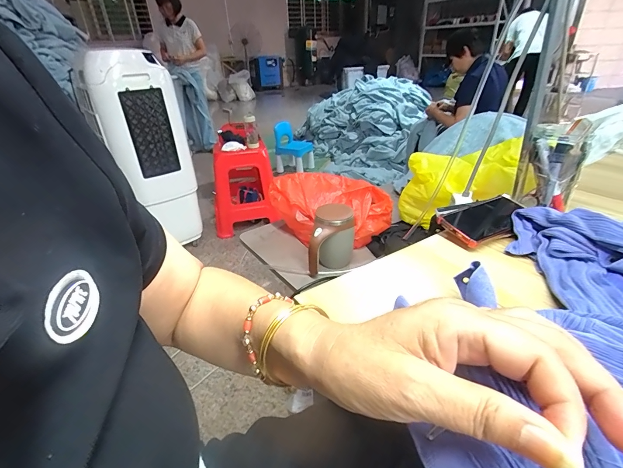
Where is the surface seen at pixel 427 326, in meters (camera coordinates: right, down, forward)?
(0.055, 0.044, 0.155)

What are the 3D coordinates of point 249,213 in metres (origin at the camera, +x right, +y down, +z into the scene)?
(-0.356, -0.117, 1.899)

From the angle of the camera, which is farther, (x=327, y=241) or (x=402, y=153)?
(x=402, y=153)

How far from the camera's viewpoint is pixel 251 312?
0.250 meters

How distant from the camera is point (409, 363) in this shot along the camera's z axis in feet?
0.499

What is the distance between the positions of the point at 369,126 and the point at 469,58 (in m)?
1.042

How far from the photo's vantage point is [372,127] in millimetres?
2793

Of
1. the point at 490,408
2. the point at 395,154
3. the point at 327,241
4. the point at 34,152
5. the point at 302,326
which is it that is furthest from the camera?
the point at 395,154

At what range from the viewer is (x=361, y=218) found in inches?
32.36

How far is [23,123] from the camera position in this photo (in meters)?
0.154

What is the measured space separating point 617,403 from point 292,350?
0.149m

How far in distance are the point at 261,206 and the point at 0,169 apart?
1759 millimetres

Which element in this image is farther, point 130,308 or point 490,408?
point 130,308

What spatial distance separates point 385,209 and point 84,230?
0.751 meters

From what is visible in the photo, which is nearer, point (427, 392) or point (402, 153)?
point (427, 392)

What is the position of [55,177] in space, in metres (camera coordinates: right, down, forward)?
(-0.125, -0.028, 0.162)

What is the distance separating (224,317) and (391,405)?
0.537ft

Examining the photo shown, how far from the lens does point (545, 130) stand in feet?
1.788

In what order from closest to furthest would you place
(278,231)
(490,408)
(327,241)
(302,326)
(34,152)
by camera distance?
(490,408) → (34,152) → (302,326) → (327,241) → (278,231)

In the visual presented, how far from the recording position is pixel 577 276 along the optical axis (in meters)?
0.406

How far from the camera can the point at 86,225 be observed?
0.167m

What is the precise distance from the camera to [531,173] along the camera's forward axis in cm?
57.4

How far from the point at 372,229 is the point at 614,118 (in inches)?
78.85
